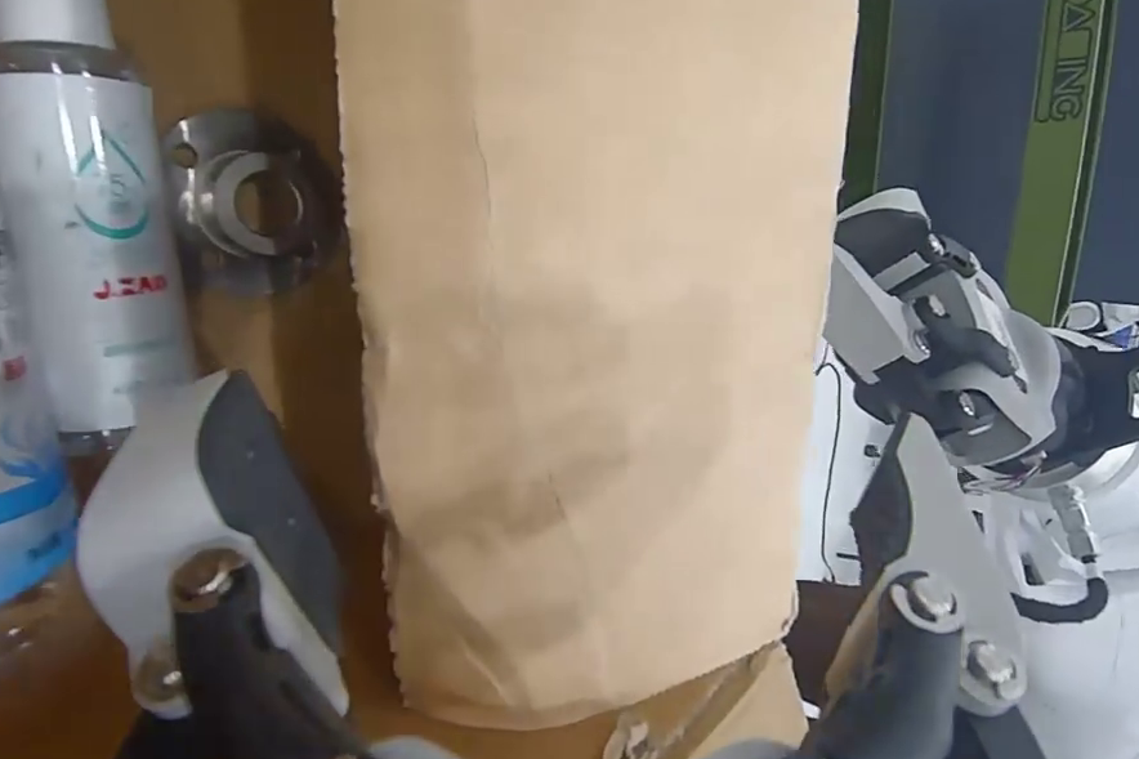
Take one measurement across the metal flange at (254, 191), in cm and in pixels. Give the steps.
Actual size ≈ 5.5 cm
Endpoints: (241, 107), (272, 294)
Size in the image = √((272 - 241)² + (294 - 107)²) = 190 px
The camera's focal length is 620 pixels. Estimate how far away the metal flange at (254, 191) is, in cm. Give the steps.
Distance from the camera = focal length · actual size / size in the image = 620 · 5.5 / 190 = 17.9 cm
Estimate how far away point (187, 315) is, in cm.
16.9
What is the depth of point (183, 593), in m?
0.071
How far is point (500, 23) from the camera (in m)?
0.115
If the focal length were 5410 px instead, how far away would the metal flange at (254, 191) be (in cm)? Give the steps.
Distance from the camera = focal length · actual size / size in the image = 5410 · 5.5 / 190 = 156.6 cm
